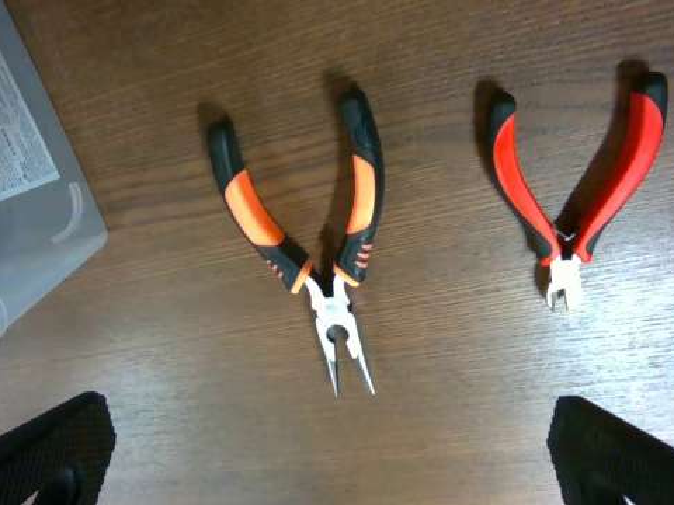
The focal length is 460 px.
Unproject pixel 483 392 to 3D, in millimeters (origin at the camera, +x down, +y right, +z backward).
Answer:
(80, 84, -262)

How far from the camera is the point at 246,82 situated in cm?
20.8

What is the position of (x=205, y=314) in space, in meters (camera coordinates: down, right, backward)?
(0.036, -0.076, -0.262)

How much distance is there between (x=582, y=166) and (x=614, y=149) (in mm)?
15

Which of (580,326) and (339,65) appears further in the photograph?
(580,326)

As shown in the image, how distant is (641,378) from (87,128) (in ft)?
1.044

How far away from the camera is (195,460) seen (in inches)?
12.24

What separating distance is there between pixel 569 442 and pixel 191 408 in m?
0.255

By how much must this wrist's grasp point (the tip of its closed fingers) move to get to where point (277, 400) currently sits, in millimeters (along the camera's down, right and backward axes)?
(57, -35, -187)

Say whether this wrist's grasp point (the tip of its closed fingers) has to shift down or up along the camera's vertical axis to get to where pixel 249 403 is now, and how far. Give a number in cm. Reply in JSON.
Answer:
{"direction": "down", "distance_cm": 6.0}

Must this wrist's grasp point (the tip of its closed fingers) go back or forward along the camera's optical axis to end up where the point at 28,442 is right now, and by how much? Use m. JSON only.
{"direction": "back", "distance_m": 0.025}

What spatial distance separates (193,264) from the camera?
250 millimetres

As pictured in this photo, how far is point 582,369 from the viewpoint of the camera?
24.9cm

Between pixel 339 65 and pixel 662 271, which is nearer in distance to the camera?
pixel 339 65

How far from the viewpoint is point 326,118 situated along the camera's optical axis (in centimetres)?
21.1

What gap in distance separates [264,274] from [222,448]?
0.137 meters

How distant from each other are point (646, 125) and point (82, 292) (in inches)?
11.71

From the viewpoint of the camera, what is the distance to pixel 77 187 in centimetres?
23.0

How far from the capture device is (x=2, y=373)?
11.81 inches

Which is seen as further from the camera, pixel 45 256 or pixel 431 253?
pixel 431 253

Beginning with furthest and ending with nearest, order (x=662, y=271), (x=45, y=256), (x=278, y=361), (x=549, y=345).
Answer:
1. (x=278, y=361)
2. (x=549, y=345)
3. (x=662, y=271)
4. (x=45, y=256)

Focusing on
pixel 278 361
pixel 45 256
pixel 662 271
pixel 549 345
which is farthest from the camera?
pixel 278 361

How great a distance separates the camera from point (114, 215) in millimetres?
243

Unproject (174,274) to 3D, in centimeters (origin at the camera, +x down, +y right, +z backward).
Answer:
(1.2, -9.1, -25.3)

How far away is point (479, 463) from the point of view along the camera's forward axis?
28.3 cm

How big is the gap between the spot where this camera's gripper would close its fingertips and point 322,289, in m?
0.140

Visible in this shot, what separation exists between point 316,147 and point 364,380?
5.41 inches
